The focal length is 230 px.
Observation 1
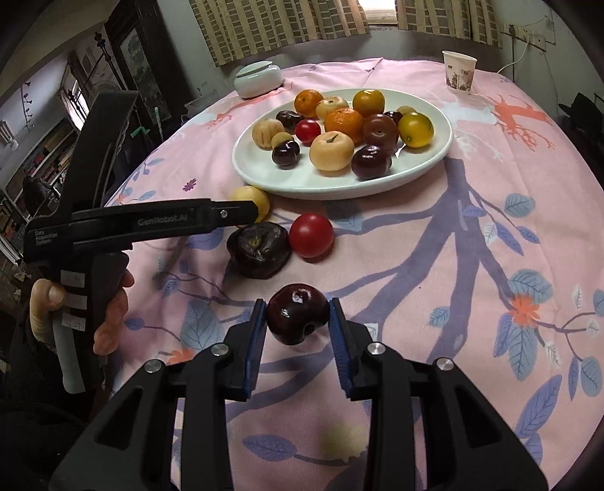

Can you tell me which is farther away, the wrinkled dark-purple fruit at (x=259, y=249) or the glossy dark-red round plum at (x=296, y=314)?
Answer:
I'd go with the wrinkled dark-purple fruit.
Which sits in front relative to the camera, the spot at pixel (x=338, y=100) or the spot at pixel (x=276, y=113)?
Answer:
The spot at pixel (x=338, y=100) is closer to the camera.
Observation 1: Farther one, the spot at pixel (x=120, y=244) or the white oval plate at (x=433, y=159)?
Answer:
The white oval plate at (x=433, y=159), by depth.
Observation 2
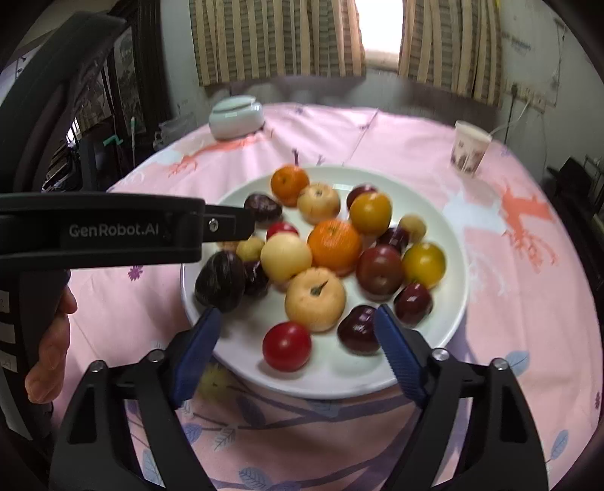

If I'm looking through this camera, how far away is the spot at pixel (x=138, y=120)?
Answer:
About 1.173 metres.
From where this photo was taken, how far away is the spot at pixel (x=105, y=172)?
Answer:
The spot at pixel (x=105, y=172) sits about 1.351 metres away.
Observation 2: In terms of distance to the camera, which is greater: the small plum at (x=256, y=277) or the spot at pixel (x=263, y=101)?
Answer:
It's the spot at pixel (x=263, y=101).
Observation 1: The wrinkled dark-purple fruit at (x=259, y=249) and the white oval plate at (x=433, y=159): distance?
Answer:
Best guess: 0.155 metres.
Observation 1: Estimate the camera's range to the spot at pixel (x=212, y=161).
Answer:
It's 0.331 metres away.
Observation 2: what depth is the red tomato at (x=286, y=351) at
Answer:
I'd say 0.130 metres.
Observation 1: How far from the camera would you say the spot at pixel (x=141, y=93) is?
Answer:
It's roughly 1.220 metres from the lens.
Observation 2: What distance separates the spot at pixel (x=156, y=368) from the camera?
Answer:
Roughly 0.062 metres from the viewpoint.
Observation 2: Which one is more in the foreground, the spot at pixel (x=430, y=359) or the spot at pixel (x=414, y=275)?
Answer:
the spot at pixel (x=430, y=359)
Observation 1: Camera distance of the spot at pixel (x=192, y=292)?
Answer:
Its depth is about 0.182 metres.
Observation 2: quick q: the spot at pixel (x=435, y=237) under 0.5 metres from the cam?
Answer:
Yes.
